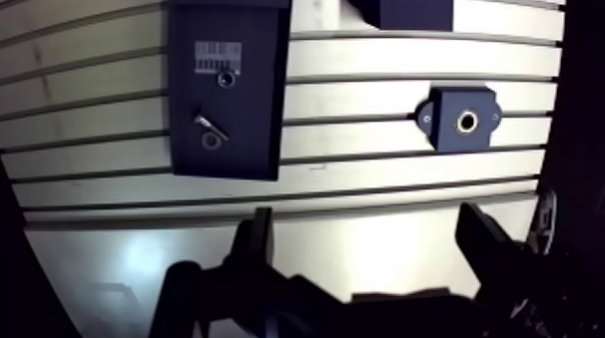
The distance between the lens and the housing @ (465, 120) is 43 centimeters.
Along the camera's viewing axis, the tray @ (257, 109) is 43 centimeters out.
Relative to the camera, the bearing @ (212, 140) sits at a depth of 44 centimeters.
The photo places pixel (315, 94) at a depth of 43 centimeters.
